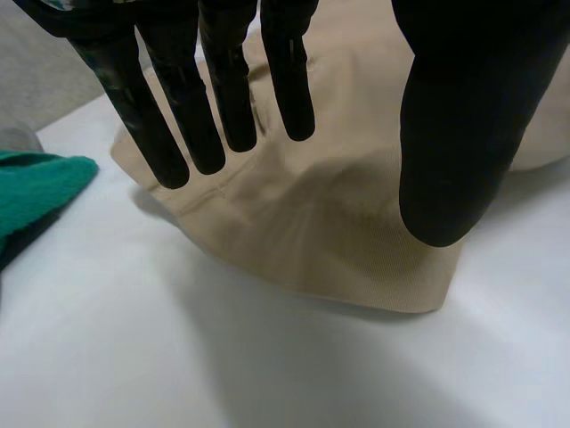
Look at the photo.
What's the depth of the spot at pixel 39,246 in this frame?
approx. 25.8 cm
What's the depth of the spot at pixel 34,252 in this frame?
approx. 25.4 cm
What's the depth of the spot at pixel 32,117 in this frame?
approx. 60.5 cm
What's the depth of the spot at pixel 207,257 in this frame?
approx. 21.0 cm
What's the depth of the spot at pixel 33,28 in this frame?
approx. 55.6 cm
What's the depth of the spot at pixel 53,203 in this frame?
approx. 29.2 cm
